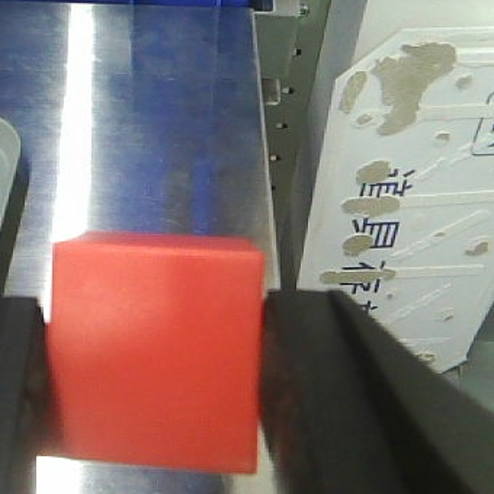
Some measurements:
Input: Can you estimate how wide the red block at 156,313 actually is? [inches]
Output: 1.2
